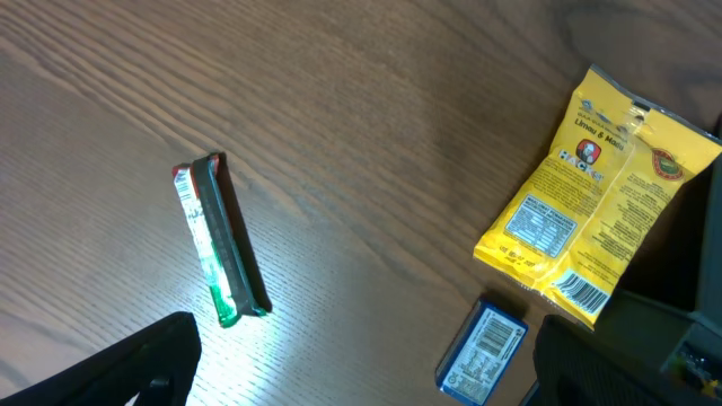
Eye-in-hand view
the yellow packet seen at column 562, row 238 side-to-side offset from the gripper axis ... Right by 14.8 cm
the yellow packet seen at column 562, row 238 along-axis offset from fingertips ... 16.1 cm
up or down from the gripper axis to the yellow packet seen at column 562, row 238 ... Down
